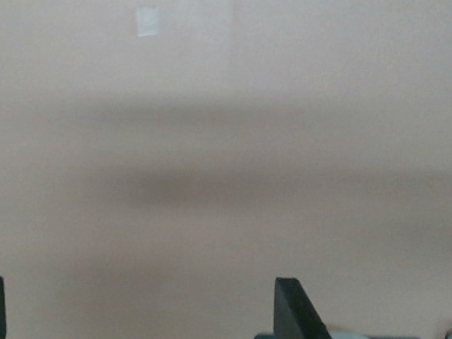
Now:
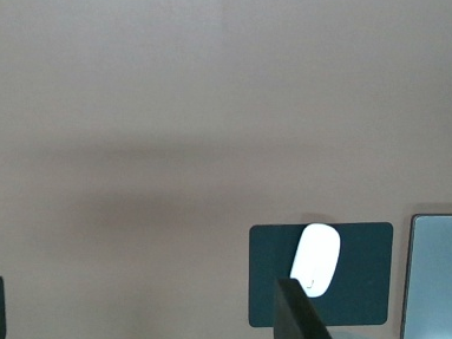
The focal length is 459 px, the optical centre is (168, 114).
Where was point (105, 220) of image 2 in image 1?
[90, 320]
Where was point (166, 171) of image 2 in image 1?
[160, 271]
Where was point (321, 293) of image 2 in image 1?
out of view
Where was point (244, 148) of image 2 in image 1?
[250, 249]
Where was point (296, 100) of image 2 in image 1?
[312, 199]
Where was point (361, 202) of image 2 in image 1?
[385, 315]
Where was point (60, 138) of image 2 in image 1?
[41, 230]
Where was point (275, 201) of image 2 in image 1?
hidden
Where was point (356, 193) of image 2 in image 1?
[380, 304]
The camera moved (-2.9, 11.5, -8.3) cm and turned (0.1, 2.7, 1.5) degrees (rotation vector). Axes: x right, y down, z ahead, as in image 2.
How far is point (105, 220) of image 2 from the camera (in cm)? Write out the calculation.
In image 1: (90, 320)
Lens distortion: small
Without the rotation = (90, 320) rotated by (-0.1, -2.7, -1.5) degrees = (73, 325)
Shift in y = 325 - 220 = 105 px
Pixels from centre = 325 - 114 = 211 px
Depth = (focal length * move down - pixels from centre * move ahead) / shift = (459 * 11.5 - 211 * (-8.3)) / 105 = (5278.5 - (-1751.3)) / 105 = 7029.8 / 105 = 67.0 cm
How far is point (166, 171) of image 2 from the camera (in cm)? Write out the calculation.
In image 1: (160, 271)
Lens distortion: small
Without the rotation = (160, 271) rotated by (-0.1, -2.7, -1.5) degrees = (142, 273)
Shift in y = 273 - 171 = 102 px
Pixels from centre = 273 - 114 = 159 px
Depth = (focal length * move down - pixels from centre * move ahead) / shift = (459 * 11.5 - 159 * (-8.3)) / 102 = (5278.5 - (-1319.7)) / 102 = 6598.2 / 102 = 64.7 cm
